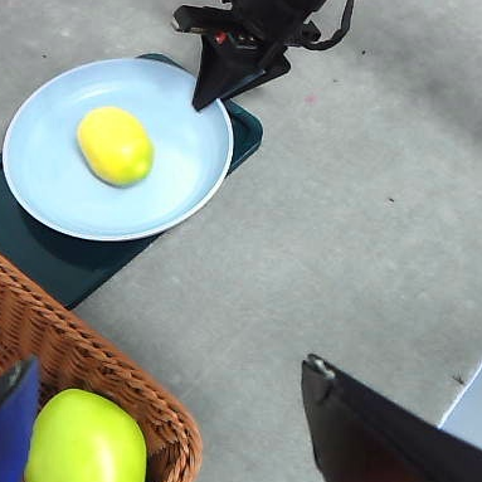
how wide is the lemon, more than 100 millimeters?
No
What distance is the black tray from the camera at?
Around 466 millimeters
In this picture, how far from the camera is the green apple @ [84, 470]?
Around 310 millimeters
